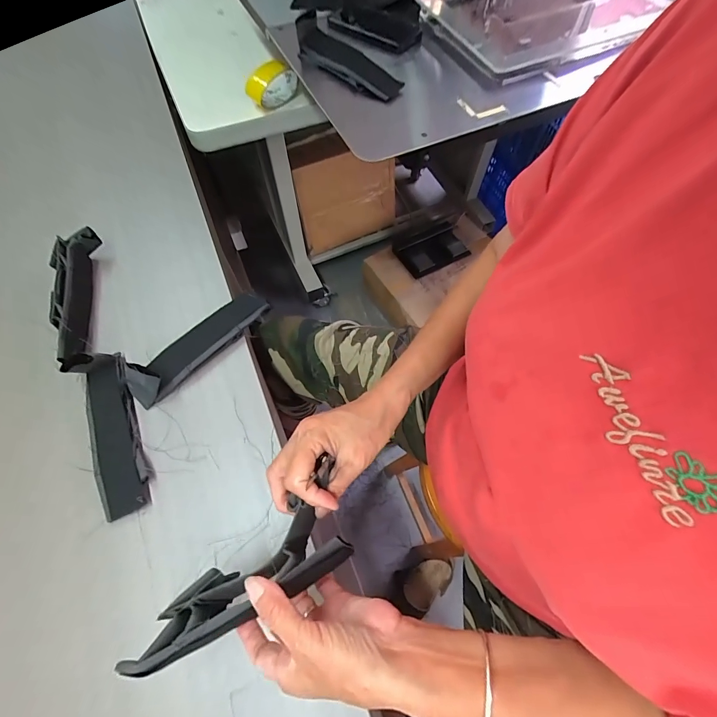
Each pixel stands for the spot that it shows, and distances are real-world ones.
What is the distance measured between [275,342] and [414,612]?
0.829 metres

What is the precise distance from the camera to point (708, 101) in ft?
0.511

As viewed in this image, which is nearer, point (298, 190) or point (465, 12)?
point (465, 12)

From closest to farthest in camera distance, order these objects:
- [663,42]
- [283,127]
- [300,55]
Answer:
[663,42], [300,55], [283,127]

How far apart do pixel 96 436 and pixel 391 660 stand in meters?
0.379

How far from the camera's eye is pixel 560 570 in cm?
19.5

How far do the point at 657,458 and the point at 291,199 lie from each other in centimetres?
116.6

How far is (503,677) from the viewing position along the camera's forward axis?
0.736 feet

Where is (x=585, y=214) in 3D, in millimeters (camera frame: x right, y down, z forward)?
(130, -82, 199)

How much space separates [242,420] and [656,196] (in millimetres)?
412

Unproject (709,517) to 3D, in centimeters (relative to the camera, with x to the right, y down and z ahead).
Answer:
(14.6, 6.6, 14.4)

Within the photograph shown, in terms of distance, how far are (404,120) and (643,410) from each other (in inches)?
21.01

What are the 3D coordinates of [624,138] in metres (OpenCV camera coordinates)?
(0.140, -0.116, 0.183)

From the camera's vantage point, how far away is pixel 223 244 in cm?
120.7

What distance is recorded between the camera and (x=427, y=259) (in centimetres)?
116.3

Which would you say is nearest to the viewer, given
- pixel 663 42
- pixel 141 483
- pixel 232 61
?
pixel 663 42

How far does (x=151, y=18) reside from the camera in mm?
835

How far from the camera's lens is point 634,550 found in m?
0.165

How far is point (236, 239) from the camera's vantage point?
1.255m

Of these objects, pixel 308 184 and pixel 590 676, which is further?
pixel 308 184

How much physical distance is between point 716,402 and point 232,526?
15.76 inches

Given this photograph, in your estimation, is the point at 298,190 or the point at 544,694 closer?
the point at 544,694

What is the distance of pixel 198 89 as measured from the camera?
0.977 meters
